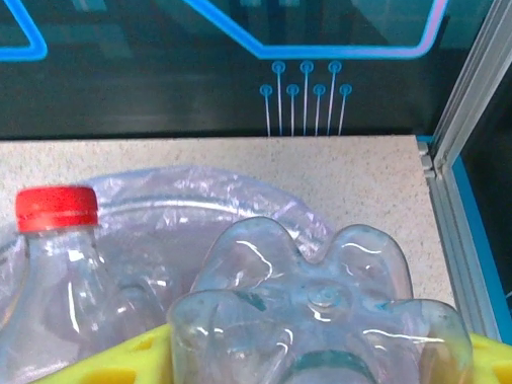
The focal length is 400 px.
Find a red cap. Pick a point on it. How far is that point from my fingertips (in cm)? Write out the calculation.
Where the fingertips would meet: pixel (310, 349), depth ≈ 9.3 cm
Red cap: pixel (53, 207), depth ≈ 15.8 cm
Ahead = object depth − fingertip depth = 15.8 − 9.3 = 6.5 cm
Right of the fingertips ≈ -10.3 cm
Down from the fingertips ≈ -3.2 cm
Distance = √(ahead² + right² + down²) = √(6.5² + (-10.3)² + (-3.2)²) = 12.6 cm
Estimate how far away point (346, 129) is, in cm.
61.6
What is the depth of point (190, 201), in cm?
21.9
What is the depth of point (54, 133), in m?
0.591
